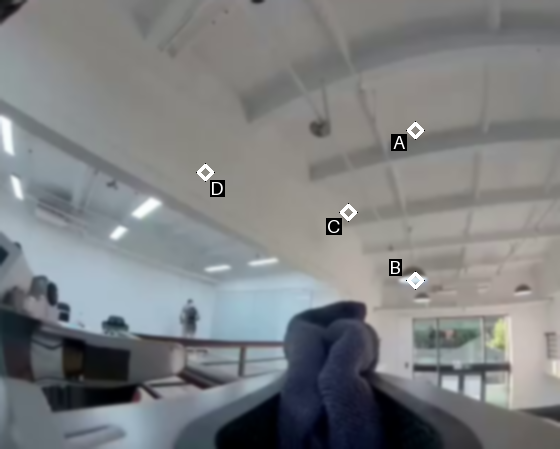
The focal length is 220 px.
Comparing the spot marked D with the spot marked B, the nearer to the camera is the spot marked D.
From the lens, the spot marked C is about 4.5 meters away.
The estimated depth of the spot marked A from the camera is 2.5 meters.
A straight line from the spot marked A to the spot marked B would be 2.3 meters long.
